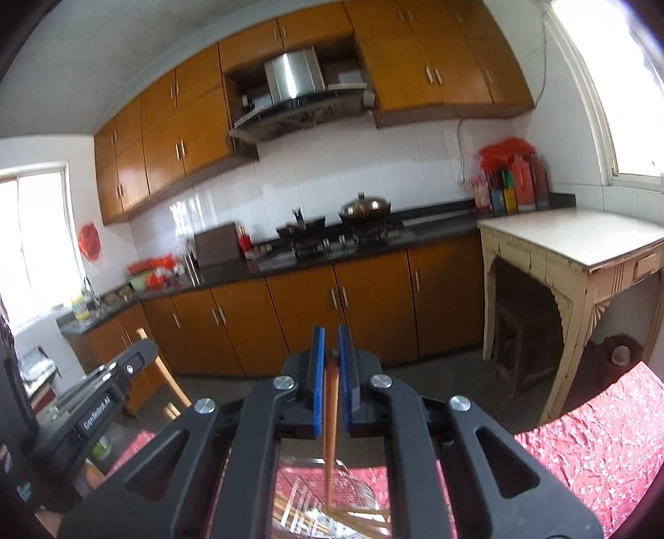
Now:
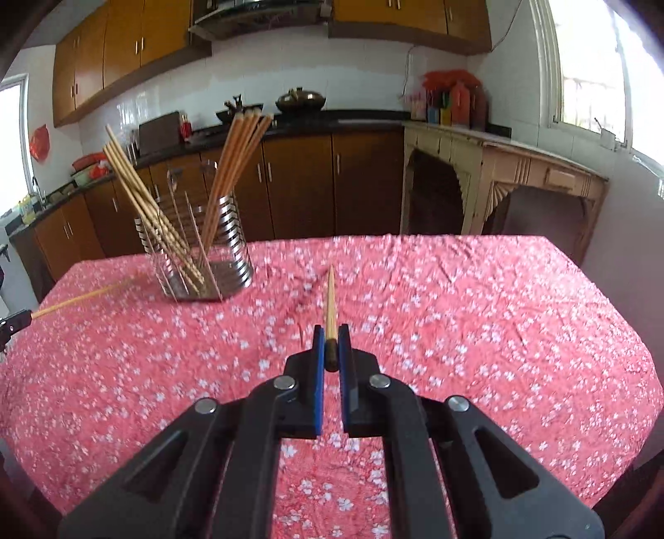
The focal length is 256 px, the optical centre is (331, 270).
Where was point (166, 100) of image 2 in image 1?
[219, 206]
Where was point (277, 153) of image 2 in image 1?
[351, 276]
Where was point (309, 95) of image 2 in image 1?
[374, 204]
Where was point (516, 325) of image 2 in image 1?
out of view
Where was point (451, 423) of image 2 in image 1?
on the gripper
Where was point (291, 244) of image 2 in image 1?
hidden
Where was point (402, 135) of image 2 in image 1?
[479, 237]
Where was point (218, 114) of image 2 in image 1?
[278, 230]
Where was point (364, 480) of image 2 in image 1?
out of view
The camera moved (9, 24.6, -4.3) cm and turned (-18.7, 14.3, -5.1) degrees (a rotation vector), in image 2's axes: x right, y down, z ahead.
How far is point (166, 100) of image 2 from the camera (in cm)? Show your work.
In image 1: (219, 206)
Lens distortion: too large to triangulate
Depth ≈ 135.4 cm
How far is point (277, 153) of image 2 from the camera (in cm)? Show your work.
In image 1: (351, 276)
Lens distortion: too large to triangulate
Depth ≈ 123.8 cm
